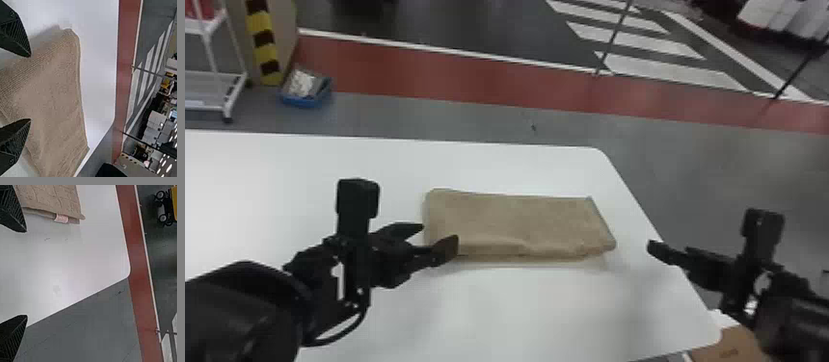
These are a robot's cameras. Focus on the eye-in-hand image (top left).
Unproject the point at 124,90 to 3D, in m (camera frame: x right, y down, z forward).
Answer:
(0.840, 0.060, 3.743)

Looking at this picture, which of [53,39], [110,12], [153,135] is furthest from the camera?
[153,135]

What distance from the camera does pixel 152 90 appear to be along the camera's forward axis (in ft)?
24.072

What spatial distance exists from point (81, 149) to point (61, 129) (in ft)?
0.569

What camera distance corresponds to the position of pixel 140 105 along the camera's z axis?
6.260 metres

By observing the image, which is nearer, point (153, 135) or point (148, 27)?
point (148, 27)

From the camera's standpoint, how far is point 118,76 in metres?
3.040

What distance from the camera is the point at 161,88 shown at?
8.552 meters

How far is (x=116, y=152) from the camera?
5.744 metres

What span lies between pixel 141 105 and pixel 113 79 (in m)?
6.370

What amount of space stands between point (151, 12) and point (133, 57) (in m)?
1.018

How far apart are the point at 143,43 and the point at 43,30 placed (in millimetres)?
3779

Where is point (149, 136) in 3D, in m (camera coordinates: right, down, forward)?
(3.263, 2.590, 8.506)

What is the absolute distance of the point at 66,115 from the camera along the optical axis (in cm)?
40.1

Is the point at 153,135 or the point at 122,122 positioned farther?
the point at 153,135

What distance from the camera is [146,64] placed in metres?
4.662

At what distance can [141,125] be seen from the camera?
8.647 m

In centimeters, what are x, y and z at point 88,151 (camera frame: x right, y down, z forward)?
(0.2, 26.1, 66.0)

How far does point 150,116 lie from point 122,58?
6182 mm

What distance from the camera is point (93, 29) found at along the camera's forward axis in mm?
371

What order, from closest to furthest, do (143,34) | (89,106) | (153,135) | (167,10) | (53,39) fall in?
1. (53,39)
2. (89,106)
3. (143,34)
4. (167,10)
5. (153,135)

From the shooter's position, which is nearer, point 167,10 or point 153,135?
point 167,10

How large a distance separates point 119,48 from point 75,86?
2.360m
